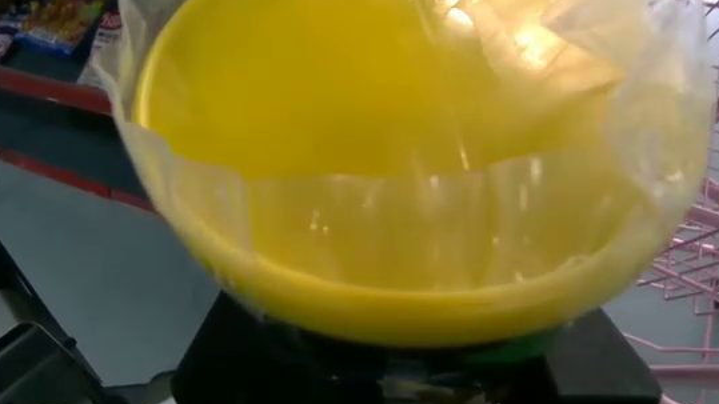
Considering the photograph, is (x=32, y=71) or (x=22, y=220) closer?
(x=32, y=71)

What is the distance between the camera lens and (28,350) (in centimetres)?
40.7

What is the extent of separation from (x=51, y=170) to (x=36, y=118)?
0.20 metres

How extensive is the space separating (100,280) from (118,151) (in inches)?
13.93

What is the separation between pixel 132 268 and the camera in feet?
3.83

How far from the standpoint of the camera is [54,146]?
4.120ft

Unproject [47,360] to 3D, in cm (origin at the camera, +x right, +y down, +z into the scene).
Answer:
(-29.8, 15.2, 41.5)

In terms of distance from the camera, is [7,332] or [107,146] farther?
[107,146]

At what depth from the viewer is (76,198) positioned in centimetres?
129.0

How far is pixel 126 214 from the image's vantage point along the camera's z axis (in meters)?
1.24

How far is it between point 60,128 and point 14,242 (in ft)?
1.18

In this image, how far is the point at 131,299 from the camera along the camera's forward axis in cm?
113.2

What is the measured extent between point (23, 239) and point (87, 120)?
1.297 feet

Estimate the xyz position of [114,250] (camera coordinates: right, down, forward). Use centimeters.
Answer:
(-67.7, 13.3, 119.8)

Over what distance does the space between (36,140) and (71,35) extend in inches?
25.93

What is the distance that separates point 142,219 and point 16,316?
860mm

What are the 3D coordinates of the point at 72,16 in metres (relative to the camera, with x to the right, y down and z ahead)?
(-0.545, -0.353, 0.813)

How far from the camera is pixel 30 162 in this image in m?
1.27

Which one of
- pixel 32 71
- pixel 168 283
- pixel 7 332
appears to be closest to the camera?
pixel 7 332

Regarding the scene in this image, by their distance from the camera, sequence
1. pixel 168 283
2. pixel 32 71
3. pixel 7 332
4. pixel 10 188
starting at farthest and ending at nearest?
pixel 10 188 > pixel 168 283 > pixel 32 71 > pixel 7 332

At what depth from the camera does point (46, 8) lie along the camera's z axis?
2.747 ft

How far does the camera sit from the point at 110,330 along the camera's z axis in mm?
1107

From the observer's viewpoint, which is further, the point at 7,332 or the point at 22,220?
the point at 22,220
